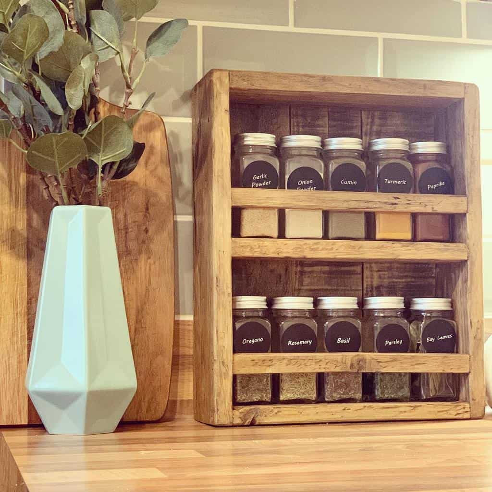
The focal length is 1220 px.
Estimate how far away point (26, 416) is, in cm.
122.3
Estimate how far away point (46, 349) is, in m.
1.138
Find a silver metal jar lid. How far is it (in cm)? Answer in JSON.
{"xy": [342, 143], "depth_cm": 126.9}
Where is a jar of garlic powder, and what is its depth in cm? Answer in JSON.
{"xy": [256, 177], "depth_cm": 124.1}
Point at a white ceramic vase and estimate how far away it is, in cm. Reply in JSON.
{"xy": [80, 327], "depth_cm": 113.6}
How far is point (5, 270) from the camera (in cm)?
122.9
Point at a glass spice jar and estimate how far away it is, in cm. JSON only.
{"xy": [250, 343], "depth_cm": 122.1}
